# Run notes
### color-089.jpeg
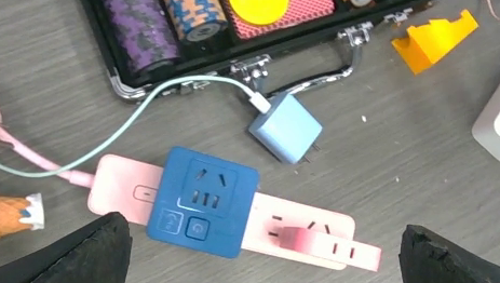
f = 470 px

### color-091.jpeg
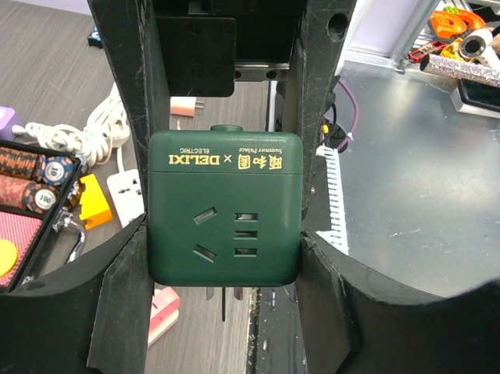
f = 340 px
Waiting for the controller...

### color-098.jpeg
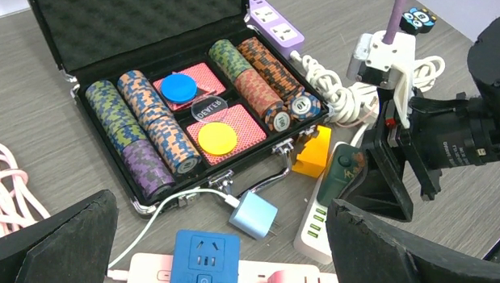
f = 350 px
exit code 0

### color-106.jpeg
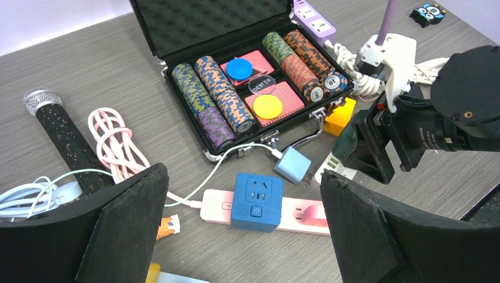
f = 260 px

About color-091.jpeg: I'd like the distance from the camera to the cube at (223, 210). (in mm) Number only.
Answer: 119
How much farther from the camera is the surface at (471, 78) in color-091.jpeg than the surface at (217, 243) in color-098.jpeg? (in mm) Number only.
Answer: 456
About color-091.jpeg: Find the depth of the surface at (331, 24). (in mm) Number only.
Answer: 133
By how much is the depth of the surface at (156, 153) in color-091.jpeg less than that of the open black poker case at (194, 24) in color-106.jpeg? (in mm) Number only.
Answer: 343
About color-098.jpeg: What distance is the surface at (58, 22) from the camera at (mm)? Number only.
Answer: 419
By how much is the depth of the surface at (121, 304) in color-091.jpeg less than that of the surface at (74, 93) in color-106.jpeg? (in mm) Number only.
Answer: 381
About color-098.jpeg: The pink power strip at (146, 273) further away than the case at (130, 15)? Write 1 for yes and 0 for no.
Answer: 0
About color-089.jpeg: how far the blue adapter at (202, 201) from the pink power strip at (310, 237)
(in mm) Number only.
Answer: 75
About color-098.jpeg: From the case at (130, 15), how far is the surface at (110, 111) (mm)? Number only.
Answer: 141
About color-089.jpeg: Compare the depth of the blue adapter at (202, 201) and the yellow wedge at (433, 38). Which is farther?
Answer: yellow wedge
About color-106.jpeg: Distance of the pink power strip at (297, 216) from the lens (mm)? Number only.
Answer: 357
